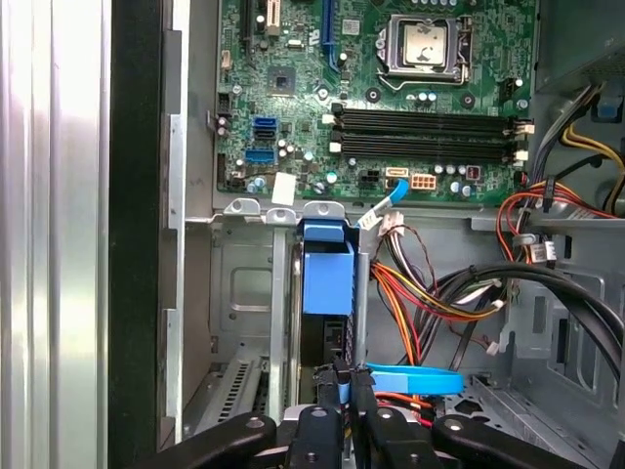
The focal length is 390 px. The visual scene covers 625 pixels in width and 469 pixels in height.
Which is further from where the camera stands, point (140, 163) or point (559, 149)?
point (559, 149)

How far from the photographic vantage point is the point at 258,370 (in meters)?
0.293

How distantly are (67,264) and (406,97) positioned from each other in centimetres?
30.8

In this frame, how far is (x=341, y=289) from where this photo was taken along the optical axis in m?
0.167

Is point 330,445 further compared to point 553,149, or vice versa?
point 553,149

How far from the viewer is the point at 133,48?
14.3 cm

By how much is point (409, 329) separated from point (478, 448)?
0.161 metres

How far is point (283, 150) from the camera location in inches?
11.51

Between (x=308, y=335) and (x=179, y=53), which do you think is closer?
(x=179, y=53)

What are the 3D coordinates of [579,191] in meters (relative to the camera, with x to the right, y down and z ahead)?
(0.225, -0.040, 0.321)

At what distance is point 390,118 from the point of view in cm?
29.8

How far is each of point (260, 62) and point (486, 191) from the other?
0.206 m

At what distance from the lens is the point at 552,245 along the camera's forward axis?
10.63 inches

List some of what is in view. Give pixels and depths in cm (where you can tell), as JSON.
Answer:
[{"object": "disk", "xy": [327, 281], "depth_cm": 16.6}, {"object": "flat blue cable", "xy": [415, 379]}]

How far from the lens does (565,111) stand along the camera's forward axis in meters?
0.300

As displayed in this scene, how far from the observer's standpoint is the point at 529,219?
0.294 meters

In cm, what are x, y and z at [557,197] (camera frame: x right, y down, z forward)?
(17.3, -2.9, 27.0)

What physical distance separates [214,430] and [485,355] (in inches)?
11.40
